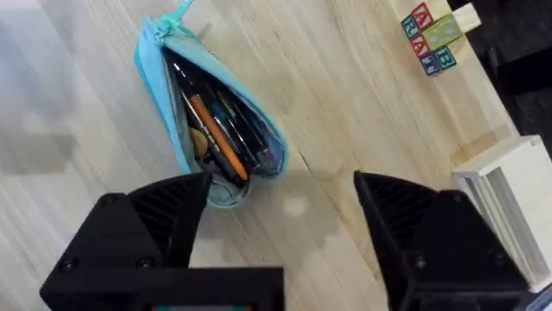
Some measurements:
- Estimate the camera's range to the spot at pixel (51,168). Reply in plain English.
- 37.1 centimetres.
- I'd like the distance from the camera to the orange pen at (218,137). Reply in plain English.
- I'd estimate 36.3 centimetres.
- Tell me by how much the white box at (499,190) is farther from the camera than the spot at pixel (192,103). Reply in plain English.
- Roughly 6.8 centimetres farther from the camera.
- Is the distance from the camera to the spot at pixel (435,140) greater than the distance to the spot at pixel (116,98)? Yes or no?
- Yes.
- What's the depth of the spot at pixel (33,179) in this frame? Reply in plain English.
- Its depth is about 36.7 centimetres.
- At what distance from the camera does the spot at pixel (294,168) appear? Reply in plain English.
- About 42.1 centimetres.
